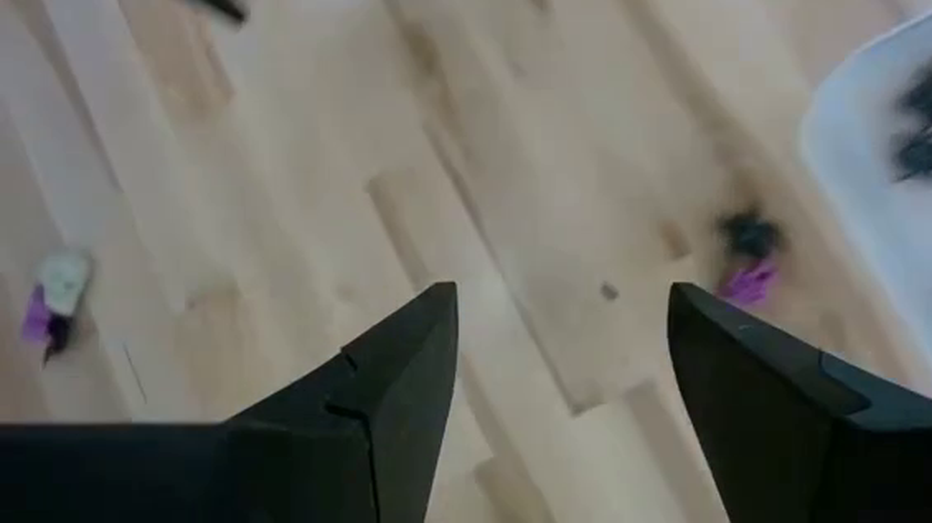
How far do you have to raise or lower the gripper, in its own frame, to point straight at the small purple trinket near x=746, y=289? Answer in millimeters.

58 mm down.

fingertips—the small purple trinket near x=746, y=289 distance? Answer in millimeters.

161 mm.

